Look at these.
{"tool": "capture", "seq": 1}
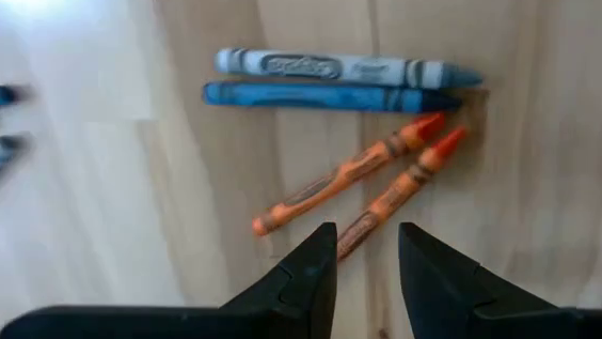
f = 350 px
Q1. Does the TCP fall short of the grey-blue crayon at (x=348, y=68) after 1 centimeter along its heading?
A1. Yes.

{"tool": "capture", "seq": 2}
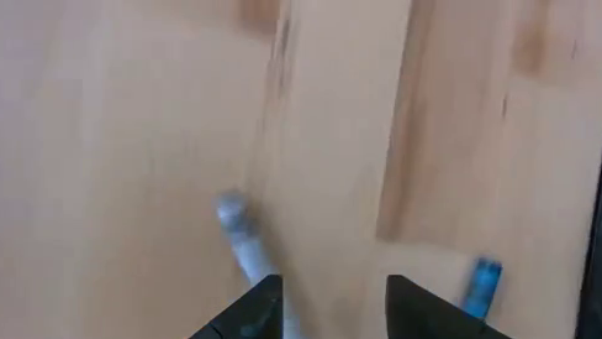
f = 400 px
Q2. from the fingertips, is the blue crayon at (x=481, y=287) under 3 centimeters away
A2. No.

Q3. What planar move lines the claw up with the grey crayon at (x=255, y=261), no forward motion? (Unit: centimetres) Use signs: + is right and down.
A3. (-2.4, -0.3)

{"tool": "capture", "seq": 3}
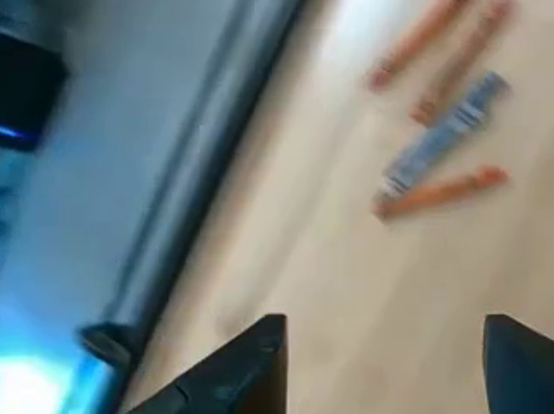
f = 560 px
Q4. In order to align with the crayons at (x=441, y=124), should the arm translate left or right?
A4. right

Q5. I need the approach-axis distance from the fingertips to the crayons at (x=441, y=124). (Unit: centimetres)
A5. 25.4

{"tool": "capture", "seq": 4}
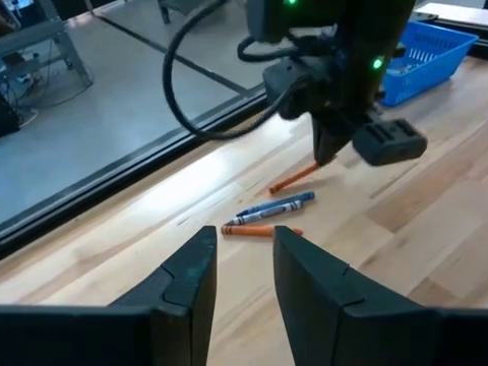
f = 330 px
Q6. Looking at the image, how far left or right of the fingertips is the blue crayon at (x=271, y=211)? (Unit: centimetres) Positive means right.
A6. 4.9

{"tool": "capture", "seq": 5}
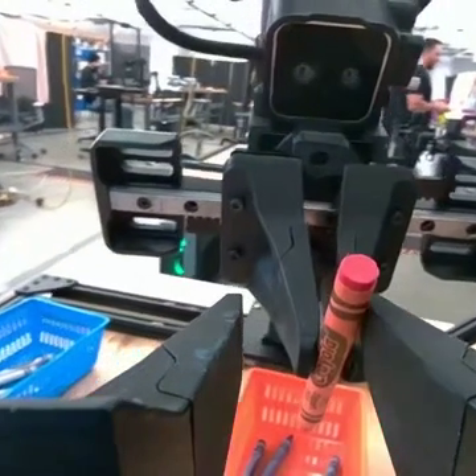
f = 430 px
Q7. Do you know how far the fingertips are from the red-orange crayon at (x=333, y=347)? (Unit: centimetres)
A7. 1.0

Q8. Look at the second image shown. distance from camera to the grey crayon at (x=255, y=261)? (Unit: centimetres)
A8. 12.3

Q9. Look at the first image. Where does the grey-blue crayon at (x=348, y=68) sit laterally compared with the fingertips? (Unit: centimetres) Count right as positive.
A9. -0.7

